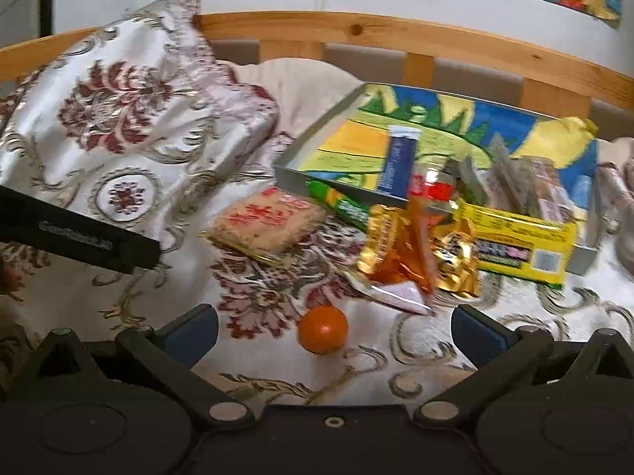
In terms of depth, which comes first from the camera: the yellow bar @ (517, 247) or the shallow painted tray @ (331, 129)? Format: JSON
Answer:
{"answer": "yellow bar"}
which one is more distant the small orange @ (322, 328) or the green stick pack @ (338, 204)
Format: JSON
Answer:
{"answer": "green stick pack"}
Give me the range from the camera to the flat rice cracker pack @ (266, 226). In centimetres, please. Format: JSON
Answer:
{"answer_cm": 30.8}
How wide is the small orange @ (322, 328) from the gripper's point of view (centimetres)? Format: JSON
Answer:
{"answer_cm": 3.4}
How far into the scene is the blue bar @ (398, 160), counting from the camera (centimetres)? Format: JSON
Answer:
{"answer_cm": 42.0}
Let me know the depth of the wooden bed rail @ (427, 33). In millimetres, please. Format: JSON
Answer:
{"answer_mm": 486}
